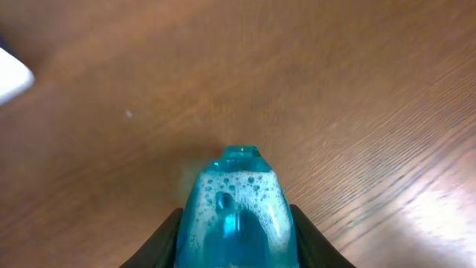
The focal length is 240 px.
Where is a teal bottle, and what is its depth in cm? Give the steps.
Position in the image: (236, 234)
Edges: (185, 206), (288, 206)
Apparent size = 288 - 185 = 103 px
True size ~ 3.0 cm
Distance from the camera = focal length * true size / apparent size = 240 * 3.0 / 103 = 7.0 cm
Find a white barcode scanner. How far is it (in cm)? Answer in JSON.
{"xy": [17, 79], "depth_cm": 21.1}
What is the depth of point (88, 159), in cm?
20.9
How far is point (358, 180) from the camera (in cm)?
21.5
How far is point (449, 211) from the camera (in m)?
0.212
